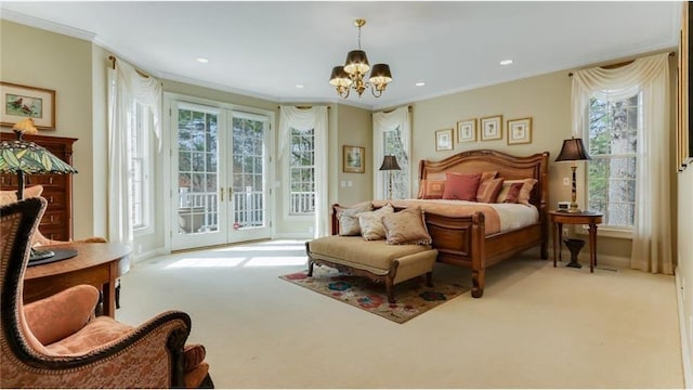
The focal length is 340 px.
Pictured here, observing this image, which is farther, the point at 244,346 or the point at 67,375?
the point at 244,346

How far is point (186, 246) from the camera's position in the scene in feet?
17.9

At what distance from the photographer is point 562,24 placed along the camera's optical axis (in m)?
3.40

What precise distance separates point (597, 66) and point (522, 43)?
4.31 feet

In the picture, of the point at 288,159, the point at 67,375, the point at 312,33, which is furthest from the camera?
the point at 288,159

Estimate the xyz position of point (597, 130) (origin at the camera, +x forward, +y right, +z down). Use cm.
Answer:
(447, 326, -84)

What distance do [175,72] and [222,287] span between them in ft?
10.9

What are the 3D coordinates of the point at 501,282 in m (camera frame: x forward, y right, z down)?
(3.73, 1.69, 0.95)

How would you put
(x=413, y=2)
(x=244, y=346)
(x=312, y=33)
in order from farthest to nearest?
(x=312, y=33) → (x=413, y=2) → (x=244, y=346)

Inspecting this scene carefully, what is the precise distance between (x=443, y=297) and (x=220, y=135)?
4.38 meters

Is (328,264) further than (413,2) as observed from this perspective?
Yes

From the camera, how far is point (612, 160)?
4387 millimetres

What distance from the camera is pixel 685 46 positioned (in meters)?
1.85

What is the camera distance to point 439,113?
604 centimetres

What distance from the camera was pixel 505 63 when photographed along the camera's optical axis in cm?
452

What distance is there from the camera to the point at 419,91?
5953mm

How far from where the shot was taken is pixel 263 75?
5.06 m

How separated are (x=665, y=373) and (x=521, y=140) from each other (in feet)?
12.2

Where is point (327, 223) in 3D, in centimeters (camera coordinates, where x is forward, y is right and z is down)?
(646, -36, 54)

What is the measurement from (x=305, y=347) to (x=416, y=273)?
139 cm

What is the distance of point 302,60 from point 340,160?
96.6 inches

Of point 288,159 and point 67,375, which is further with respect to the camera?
point 288,159

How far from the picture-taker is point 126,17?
3.30m
